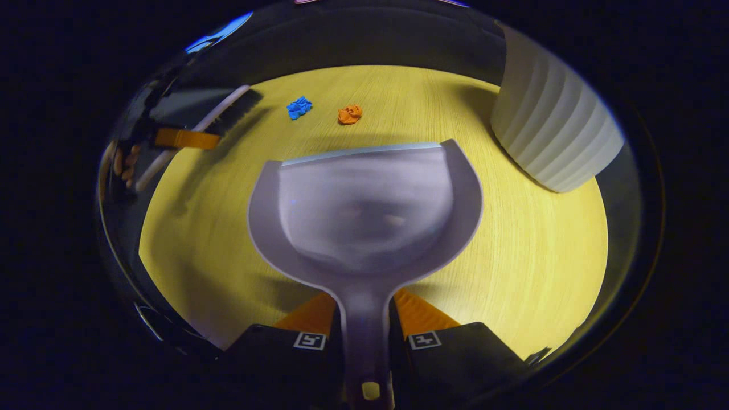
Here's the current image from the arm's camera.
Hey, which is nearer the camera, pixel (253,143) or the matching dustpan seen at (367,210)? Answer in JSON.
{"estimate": "matching dustpan seen at (367,210)"}

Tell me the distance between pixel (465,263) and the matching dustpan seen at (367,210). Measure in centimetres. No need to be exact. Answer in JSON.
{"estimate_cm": 11}

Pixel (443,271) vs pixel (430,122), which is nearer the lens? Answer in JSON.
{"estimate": "pixel (443,271)"}

